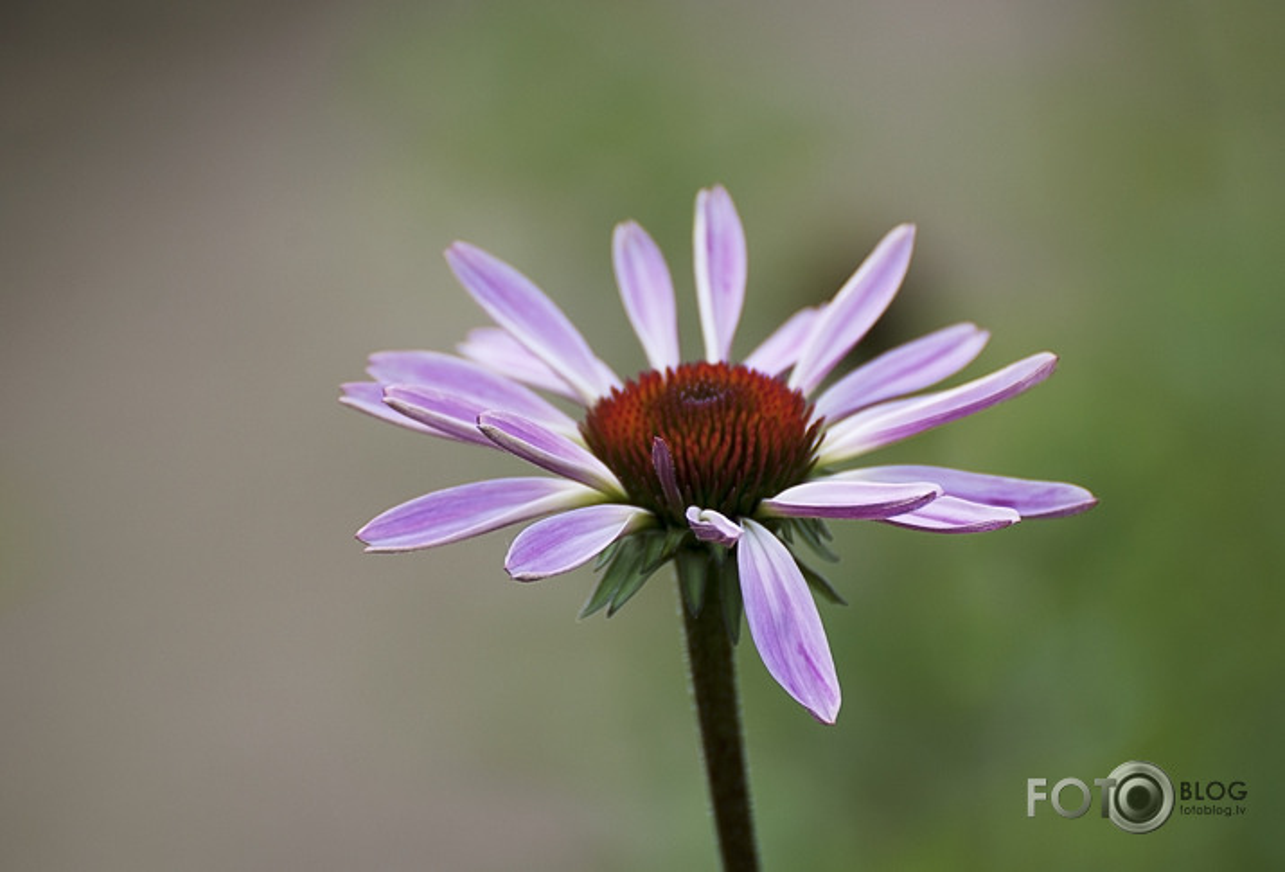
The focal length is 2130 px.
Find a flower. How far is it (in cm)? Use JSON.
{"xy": [698, 436], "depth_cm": 25.6}
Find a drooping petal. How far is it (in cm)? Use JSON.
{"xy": [471, 511], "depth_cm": 24.3}
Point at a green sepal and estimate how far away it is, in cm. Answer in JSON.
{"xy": [631, 567], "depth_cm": 24.2}
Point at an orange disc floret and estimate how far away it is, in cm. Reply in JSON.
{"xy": [705, 437], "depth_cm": 25.4}
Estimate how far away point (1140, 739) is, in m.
0.34
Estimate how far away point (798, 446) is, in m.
0.26
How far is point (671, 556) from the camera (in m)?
0.24
